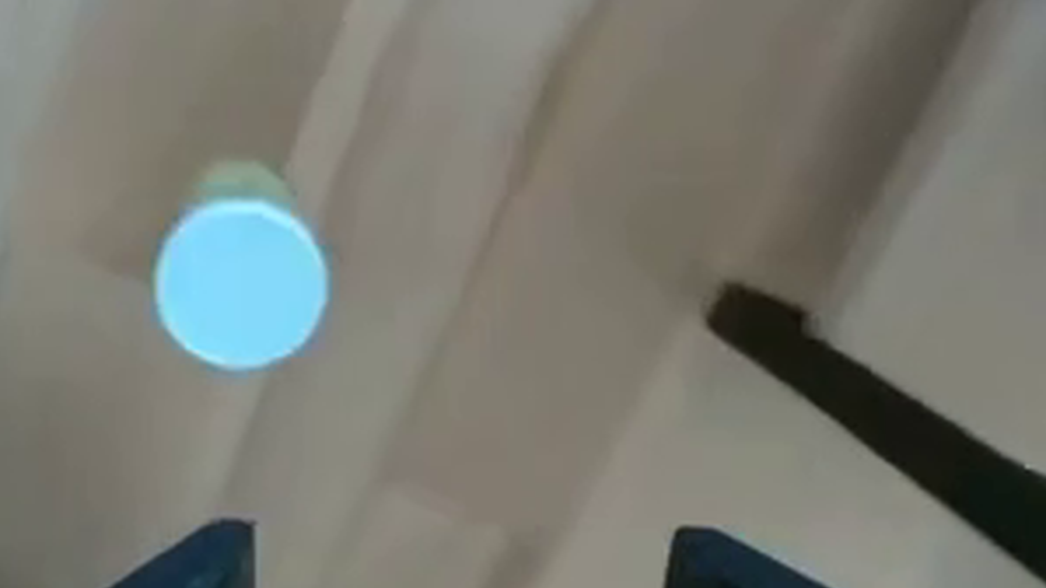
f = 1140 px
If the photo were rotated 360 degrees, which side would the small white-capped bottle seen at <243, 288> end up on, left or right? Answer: left
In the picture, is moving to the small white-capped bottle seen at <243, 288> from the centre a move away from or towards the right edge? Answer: away from
